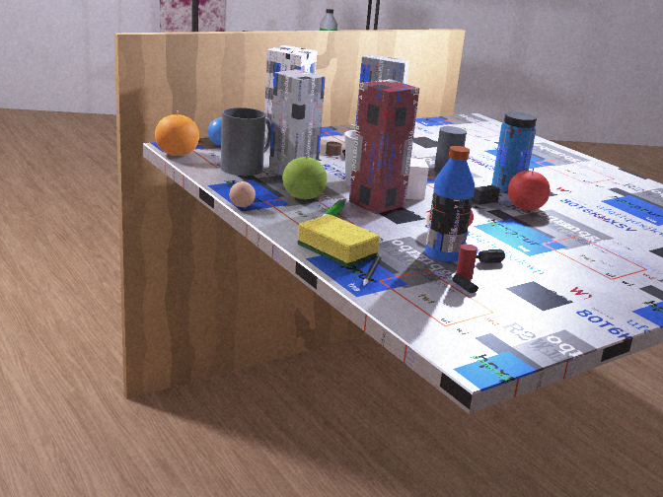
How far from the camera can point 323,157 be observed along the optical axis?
166.2 centimetres

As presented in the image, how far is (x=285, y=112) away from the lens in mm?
1485

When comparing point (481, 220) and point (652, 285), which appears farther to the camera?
point (481, 220)

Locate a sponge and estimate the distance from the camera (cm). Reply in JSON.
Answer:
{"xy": [338, 240], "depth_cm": 118.9}

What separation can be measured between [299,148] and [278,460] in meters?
0.74

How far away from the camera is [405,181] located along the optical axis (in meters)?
1.41

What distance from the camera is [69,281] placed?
99.60 inches

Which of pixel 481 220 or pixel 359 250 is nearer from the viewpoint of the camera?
pixel 359 250

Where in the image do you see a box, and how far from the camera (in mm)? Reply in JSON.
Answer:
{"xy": [295, 117], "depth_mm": 1471}

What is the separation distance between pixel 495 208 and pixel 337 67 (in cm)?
67.2

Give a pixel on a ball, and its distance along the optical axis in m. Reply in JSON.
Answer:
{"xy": [242, 194], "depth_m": 1.345}

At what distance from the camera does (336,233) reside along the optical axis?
121.2cm

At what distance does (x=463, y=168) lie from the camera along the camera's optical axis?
46.86 inches

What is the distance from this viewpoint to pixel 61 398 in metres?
1.98

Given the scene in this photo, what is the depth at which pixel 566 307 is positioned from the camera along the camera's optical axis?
1124mm

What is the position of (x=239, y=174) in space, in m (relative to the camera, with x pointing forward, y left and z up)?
(1.515, 0.171, 0.138)

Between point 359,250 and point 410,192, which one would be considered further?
point 410,192

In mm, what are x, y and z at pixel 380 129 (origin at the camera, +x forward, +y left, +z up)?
(1340, -81, 196)

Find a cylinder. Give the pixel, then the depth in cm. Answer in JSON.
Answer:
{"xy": [467, 260], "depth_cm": 116.6}

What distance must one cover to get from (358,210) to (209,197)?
0.852 ft

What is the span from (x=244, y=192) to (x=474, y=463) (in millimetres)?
913
